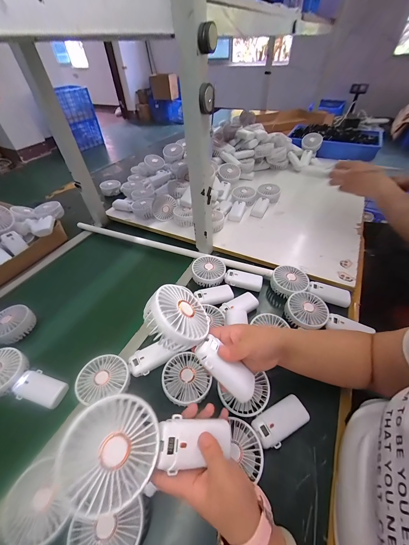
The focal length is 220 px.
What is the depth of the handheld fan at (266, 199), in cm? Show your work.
Endpoints: (271, 183), (261, 218)
Actual size ≈ 13.3 cm
Size in the image = √((271 − 261)² + (218 − 183)²) = 36 px
Depth = focal length × actual size / size in the image = 220 × 13.3 / 36 = 81.3 cm
